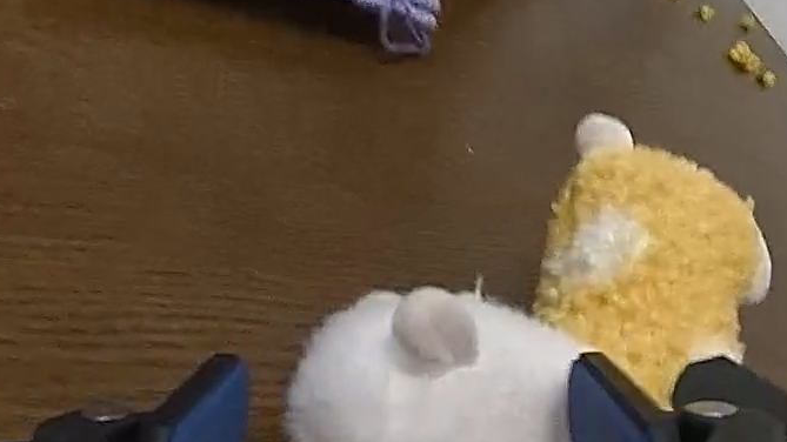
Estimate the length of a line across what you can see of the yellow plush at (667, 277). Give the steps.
Physical size ≈ 5.3 cm
Edge pixels: (551, 215), (740, 316)
Apparent size = √((740 − 551)² + (316 − 215)²) = 214 px
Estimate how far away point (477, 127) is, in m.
0.317
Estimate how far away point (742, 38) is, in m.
0.694
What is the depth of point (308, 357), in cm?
16.6
